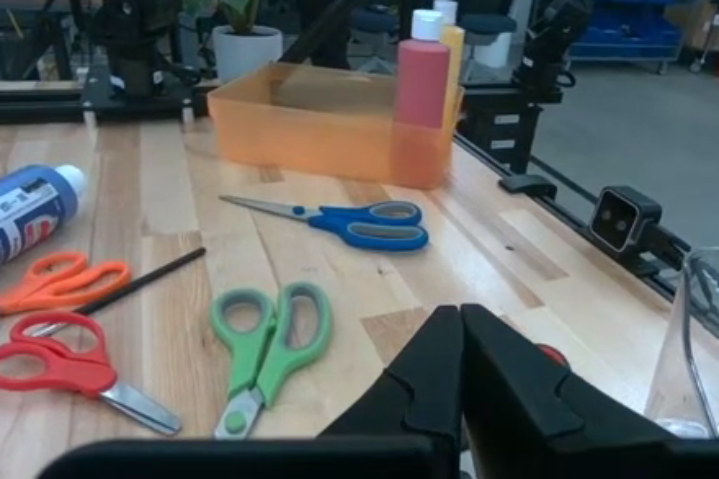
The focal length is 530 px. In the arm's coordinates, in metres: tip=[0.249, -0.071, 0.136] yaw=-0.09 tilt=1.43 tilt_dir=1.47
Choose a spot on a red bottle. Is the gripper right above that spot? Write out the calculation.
Red bottle: at (420, 82)
Where the gripper would land: below the image
Offset right in the image: about -0.004 m
Offset up in the image: about 0.412 m
Image right, in the arm's axes = (cos(yaw), sin(yaw)) = (cos(-0.09), sin(-0.09)) = (0.996, -0.090)
Image up, in the arm's axes = (-sin(yaw), cos(yaw)) = (0.090, 0.996)
Move = offset right * image right + offset up * image up = -0.004 * (0.996, -0.090) + 0.412 * (0.090, 0.996) = (0.033, 0.411) m
New position = tip + move = (0.249, -0.071) + (0.033, 0.411) = (0.282, 0.340) m
Length of the move = sqrt(0.033^2 + 0.411^2) = 0.412 m
Lined up (within 0.02 m)? 0.412 >= 0.02, so no
